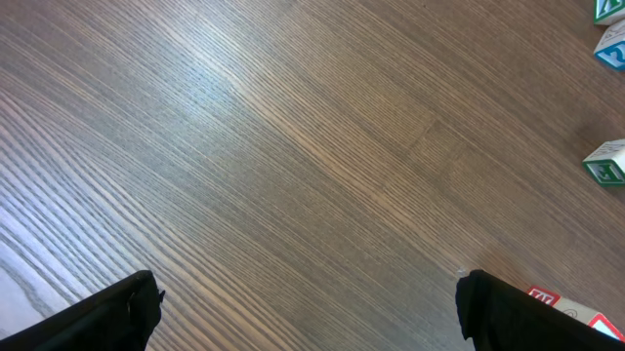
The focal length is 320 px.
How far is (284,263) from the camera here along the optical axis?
27.2 cm

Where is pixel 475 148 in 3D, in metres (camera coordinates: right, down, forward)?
(0.147, -0.025, 0.289)

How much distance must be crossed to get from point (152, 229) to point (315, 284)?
14.6cm

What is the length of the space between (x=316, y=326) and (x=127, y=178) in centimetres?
20.4

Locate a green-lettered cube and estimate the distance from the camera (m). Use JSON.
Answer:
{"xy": [605, 162], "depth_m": 0.273}

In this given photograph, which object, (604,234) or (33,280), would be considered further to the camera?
(604,234)

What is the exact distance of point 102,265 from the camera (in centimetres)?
26.1

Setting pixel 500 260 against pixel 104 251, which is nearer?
pixel 104 251

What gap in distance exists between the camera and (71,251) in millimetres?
260

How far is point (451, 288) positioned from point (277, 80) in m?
0.241

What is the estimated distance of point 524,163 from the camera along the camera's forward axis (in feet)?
0.957

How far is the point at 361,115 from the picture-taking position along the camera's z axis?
283 millimetres

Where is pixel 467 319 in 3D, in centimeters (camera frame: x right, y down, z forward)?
(4.6, 4.4, 9.6)

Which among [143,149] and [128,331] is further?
[143,149]

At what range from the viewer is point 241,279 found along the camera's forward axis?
0.882 feet

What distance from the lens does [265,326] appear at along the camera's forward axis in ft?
0.881

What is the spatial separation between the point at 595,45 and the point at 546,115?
0.283 ft

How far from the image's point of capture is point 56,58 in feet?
0.872
